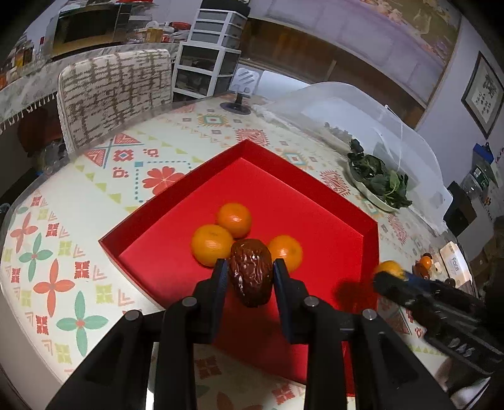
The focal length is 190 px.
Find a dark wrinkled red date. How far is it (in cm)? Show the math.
Pixel: (251, 265)
Edge pixels: (250, 238), (250, 307)
Size in pixels = 307 - 238 = 69 px
True size ≈ 4.3 cm
Distance = focal length · true size / size in pixels = 190 · 4.3 / 69 = 11.8 cm
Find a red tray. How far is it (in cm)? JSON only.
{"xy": [286, 201], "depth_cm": 25.3}
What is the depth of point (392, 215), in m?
0.36
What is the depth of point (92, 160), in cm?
19.5
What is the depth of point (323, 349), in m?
0.05
